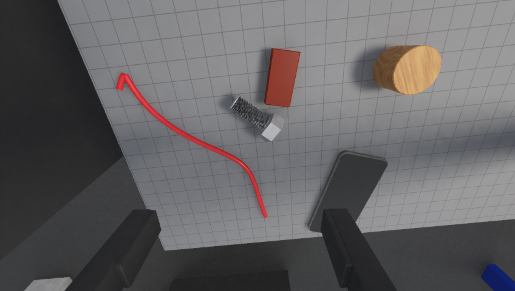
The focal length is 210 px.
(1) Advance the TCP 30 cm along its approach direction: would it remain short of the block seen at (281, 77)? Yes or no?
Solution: no
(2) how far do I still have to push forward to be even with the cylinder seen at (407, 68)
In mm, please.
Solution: 143 mm
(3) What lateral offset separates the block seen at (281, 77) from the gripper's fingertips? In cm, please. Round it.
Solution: right: 3 cm
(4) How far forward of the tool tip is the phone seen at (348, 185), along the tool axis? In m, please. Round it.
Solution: 0.17 m
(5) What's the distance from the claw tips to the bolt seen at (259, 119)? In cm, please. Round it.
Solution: 16 cm
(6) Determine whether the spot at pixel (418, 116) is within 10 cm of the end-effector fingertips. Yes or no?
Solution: no
